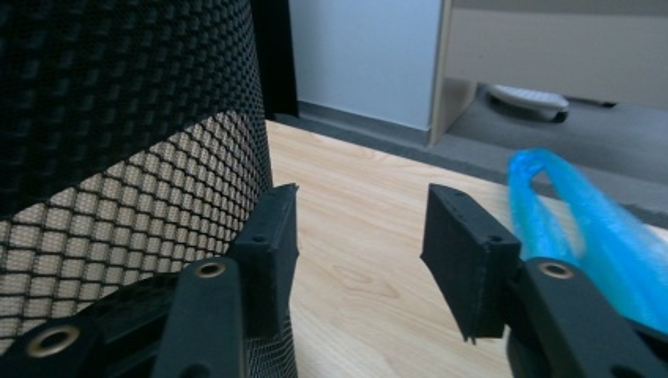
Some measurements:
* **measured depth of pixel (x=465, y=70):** 4ft
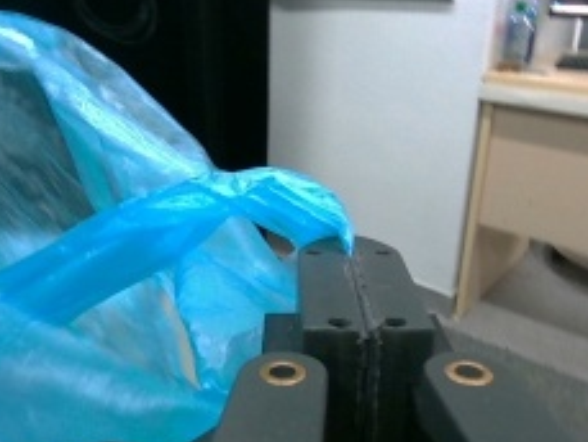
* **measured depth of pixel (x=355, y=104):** 5ft
